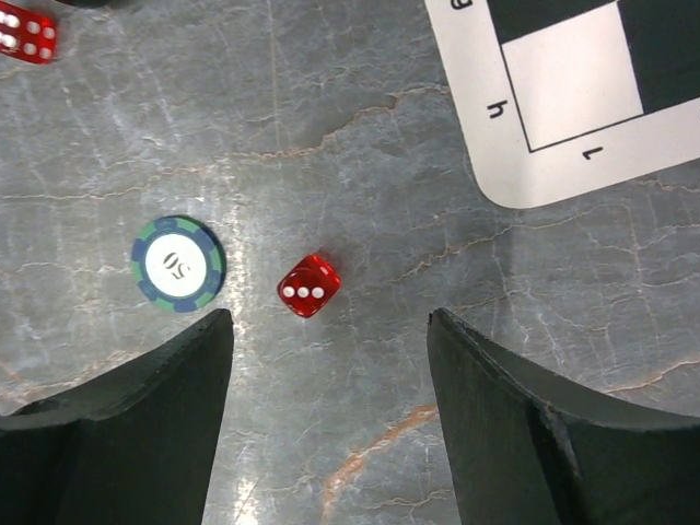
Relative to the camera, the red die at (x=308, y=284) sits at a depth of 0.171 m.
